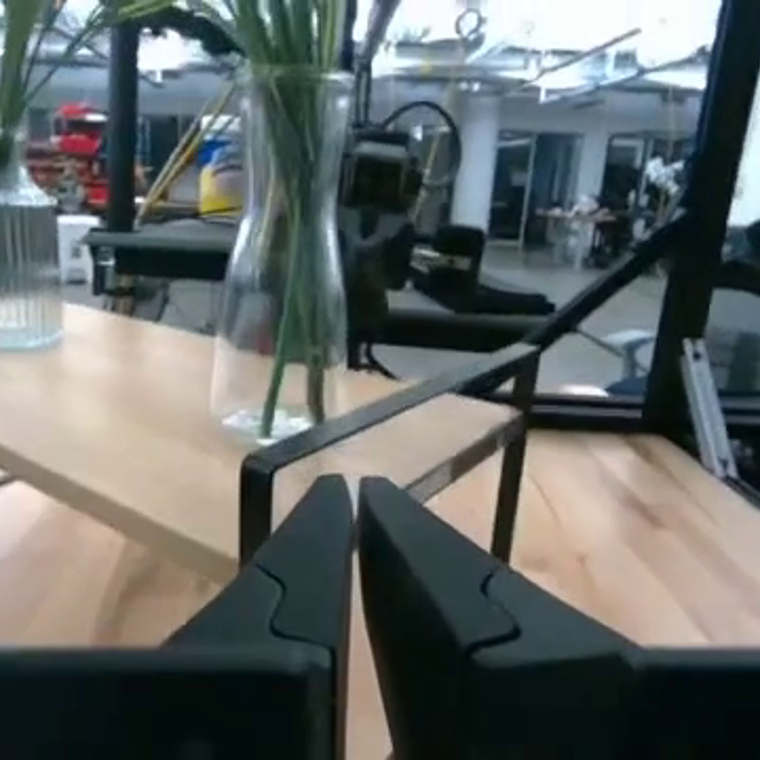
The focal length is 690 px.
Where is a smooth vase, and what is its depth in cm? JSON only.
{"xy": [279, 355], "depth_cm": 28.8}
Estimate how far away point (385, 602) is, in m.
0.085
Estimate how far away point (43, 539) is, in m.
0.502
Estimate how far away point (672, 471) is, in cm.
72.2
